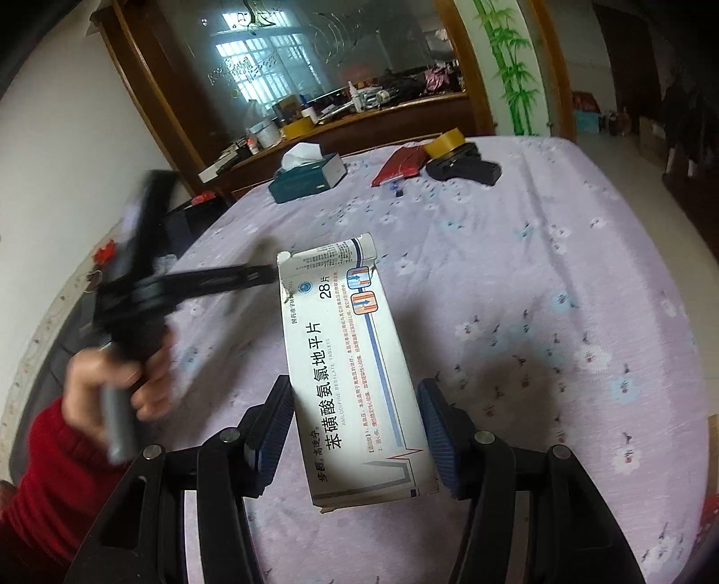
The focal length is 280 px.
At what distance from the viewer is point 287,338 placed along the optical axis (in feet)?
0.40

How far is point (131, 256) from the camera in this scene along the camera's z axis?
0.13m

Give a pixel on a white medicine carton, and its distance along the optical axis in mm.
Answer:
[350, 378], 112 mm

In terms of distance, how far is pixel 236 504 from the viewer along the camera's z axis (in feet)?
0.16

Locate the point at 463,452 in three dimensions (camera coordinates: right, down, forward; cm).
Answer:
(3.2, 4.1, 6.8)

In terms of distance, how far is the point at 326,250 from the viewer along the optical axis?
134 millimetres

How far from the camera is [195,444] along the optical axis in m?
0.20

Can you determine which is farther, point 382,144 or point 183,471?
point 382,144

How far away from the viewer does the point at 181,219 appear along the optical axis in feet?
3.48

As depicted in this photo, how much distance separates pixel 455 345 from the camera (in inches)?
7.22

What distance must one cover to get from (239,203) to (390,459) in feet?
2.70

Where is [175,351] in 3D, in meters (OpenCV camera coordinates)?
(-0.240, 0.055, 0.312)

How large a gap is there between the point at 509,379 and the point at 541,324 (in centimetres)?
5.0

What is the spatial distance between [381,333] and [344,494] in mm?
70

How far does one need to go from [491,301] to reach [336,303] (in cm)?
13.2

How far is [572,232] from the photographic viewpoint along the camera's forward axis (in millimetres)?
203

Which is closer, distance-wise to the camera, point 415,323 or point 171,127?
point 415,323

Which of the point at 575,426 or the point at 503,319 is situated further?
the point at 503,319
